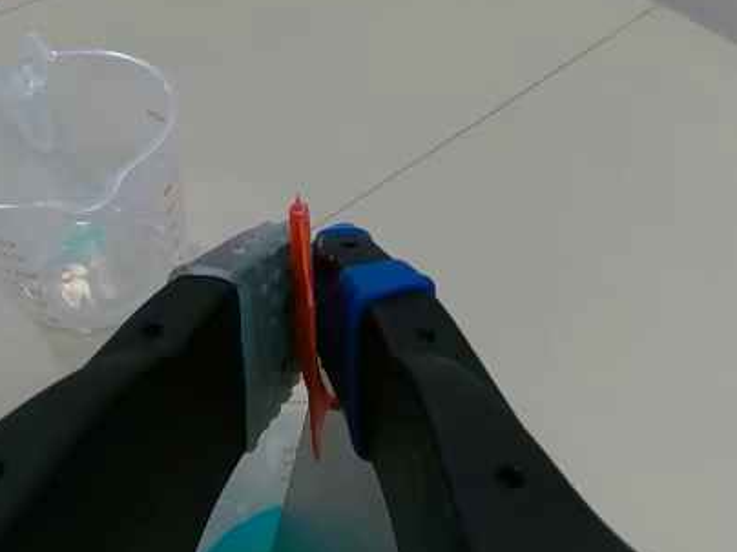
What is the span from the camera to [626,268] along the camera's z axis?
339 millimetres

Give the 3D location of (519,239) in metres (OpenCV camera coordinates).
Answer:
(0.073, -0.018, 0.346)

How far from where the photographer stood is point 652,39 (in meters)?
0.441

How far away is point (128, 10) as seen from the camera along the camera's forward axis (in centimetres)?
43.7

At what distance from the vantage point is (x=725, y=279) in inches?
13.27

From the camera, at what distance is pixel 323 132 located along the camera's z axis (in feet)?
1.262

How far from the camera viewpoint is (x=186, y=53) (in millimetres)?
418

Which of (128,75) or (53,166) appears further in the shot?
(53,166)

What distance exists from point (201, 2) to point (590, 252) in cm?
28.8

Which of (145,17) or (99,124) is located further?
(145,17)

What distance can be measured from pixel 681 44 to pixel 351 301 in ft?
1.376

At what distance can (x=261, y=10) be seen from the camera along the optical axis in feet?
1.461

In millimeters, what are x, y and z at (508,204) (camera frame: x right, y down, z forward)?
(70, -36, 359)

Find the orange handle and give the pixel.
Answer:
[303, 359]

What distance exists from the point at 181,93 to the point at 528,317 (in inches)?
8.97

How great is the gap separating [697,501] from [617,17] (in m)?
0.313

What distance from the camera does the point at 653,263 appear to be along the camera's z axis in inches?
13.44

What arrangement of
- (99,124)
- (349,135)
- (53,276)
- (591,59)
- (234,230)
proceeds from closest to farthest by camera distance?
(53,276) → (99,124) → (234,230) → (349,135) → (591,59)
